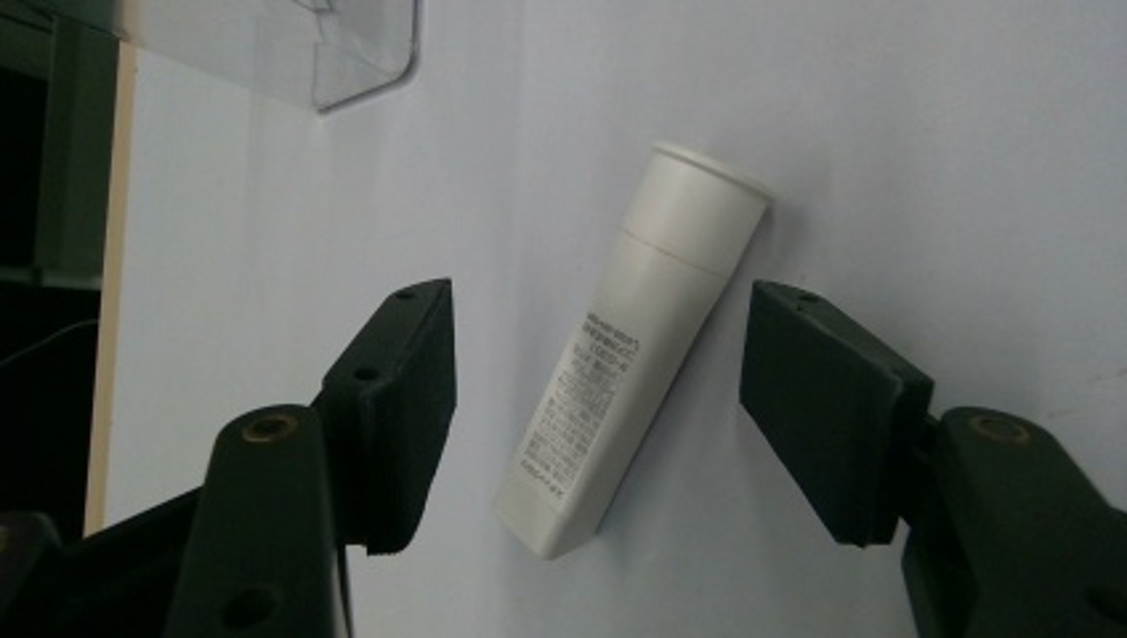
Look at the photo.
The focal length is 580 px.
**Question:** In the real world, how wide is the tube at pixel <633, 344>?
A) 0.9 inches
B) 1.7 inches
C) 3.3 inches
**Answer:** A

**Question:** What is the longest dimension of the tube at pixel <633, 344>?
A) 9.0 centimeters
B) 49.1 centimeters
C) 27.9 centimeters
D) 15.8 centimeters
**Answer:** A

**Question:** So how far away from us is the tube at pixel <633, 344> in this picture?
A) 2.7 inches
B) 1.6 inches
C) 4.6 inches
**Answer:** C

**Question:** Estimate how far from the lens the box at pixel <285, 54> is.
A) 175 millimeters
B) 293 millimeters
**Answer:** A

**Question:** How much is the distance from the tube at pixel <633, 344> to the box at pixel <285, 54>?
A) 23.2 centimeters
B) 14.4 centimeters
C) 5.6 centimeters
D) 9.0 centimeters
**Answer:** B

